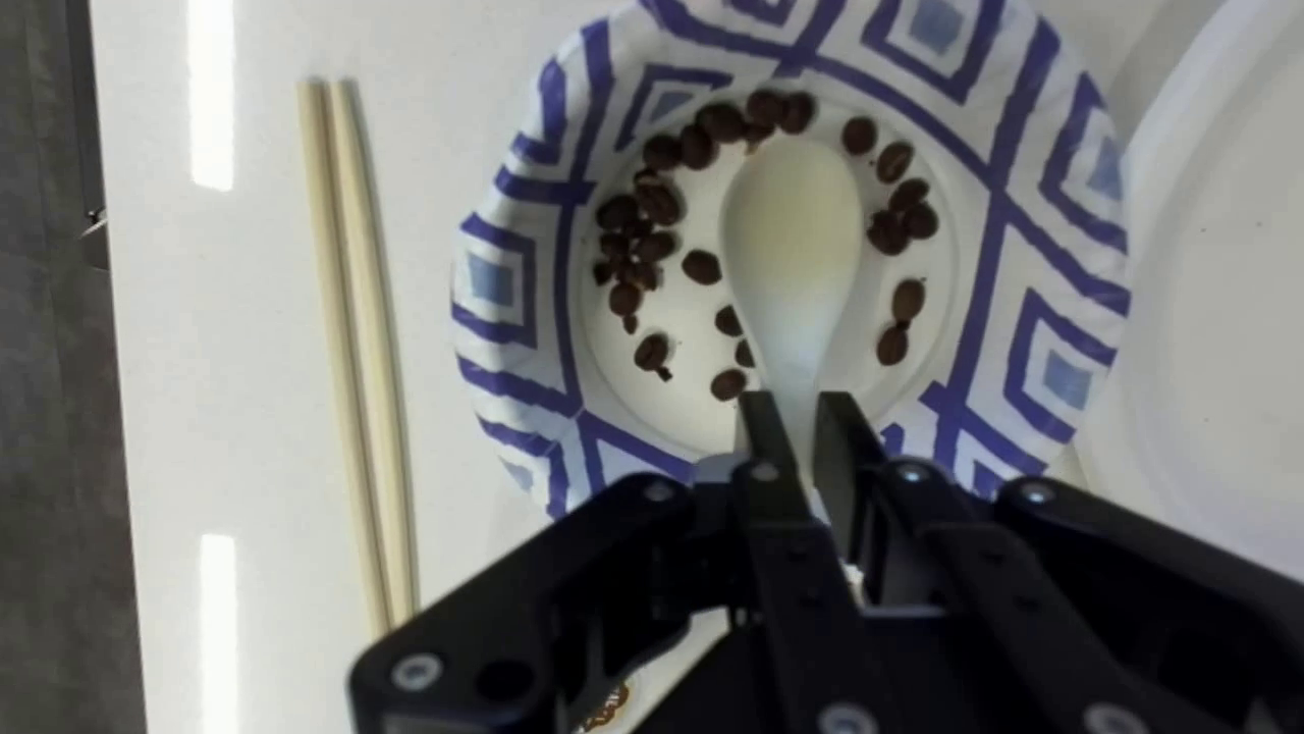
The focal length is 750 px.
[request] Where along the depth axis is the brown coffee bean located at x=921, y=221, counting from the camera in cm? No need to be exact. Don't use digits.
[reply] eighteen centimetres
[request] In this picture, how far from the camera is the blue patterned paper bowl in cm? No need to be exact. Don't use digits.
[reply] fifteen centimetres
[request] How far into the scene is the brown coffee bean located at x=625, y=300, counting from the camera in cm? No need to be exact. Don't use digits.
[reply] nineteen centimetres
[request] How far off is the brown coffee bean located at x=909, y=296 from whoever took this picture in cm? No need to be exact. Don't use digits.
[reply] nineteen centimetres
